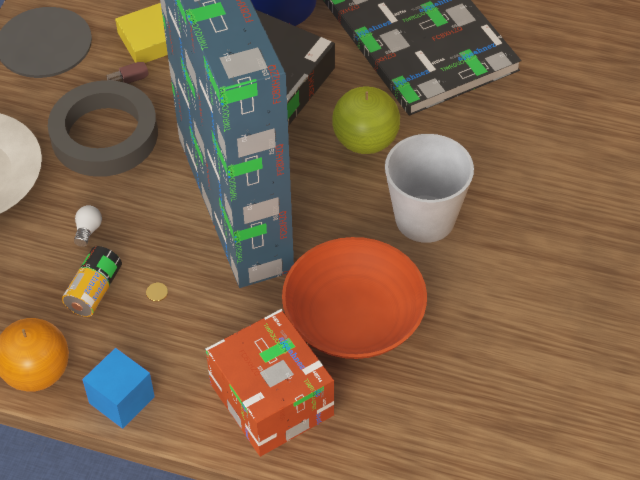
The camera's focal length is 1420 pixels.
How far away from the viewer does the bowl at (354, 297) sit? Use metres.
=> Approx. 1.36 meters.
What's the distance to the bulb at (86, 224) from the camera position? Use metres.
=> Approx. 1.39 meters.
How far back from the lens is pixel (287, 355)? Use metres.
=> Approx. 1.25 meters.
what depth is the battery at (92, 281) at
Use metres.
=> Approx. 1.34 meters.
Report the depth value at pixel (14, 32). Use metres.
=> Approx. 1.57 meters.
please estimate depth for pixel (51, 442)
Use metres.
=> Approx. 2.26 meters.
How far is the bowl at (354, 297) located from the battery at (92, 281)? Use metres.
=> Approx. 0.25 meters.
